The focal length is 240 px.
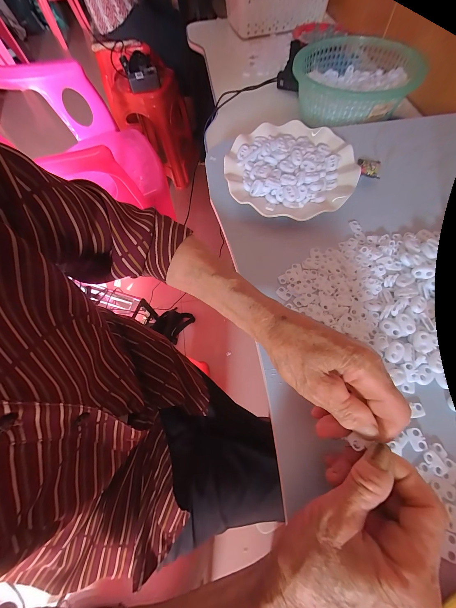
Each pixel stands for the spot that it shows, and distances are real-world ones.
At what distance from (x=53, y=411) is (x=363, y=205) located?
421 mm

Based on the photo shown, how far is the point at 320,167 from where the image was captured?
0.32 m

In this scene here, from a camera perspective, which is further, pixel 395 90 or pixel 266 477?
pixel 395 90

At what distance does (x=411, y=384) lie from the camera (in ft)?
0.76

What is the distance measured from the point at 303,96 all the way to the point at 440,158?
28.1cm

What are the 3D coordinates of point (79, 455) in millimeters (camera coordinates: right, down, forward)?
(-152, 155, 240)

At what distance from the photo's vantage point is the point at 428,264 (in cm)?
27.0

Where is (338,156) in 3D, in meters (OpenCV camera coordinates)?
(0.155, -0.207, 0.331)

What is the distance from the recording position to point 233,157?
0.35 m

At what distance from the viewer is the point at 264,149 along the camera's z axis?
340 mm

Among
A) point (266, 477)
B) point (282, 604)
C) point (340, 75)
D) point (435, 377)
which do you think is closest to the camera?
point (282, 604)

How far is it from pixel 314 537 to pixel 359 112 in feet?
1.95

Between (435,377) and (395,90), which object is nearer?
(435,377)

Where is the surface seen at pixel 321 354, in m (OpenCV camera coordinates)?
(0.064, 0.035, 0.163)

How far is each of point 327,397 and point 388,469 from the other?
0.186 ft

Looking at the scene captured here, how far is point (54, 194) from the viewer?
0.629ft

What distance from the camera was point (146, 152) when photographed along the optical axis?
0.99 m

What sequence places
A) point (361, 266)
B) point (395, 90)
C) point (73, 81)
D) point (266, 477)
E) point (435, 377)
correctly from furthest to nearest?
point (73, 81) → point (395, 90) → point (266, 477) → point (361, 266) → point (435, 377)

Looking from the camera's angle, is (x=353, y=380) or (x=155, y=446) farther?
(x=155, y=446)

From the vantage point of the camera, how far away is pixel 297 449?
0.709ft

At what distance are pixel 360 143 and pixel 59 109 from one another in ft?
3.68

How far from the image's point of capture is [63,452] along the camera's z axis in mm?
224

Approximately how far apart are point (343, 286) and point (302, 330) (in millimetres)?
135
